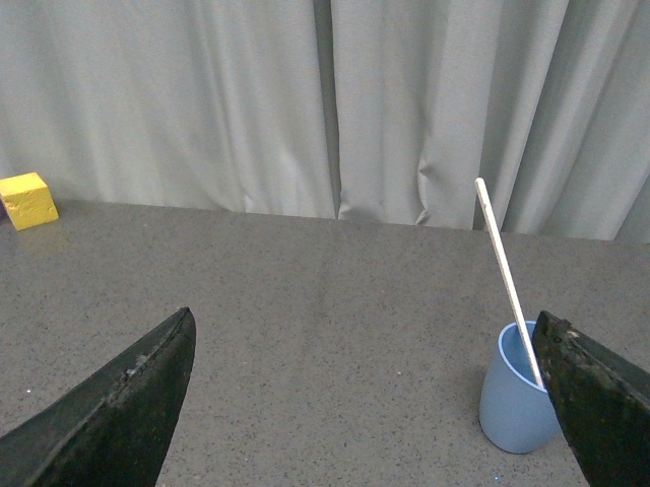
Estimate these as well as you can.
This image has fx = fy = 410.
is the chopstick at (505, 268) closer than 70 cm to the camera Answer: yes
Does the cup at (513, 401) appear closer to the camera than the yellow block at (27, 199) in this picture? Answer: yes
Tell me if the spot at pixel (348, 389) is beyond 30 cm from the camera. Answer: yes
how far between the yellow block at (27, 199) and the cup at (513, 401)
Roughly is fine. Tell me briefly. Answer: Looks like 69 cm.
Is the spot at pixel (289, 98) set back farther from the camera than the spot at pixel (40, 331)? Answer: yes
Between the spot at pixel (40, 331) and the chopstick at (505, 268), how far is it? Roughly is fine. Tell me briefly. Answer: Estimated: 49 cm.
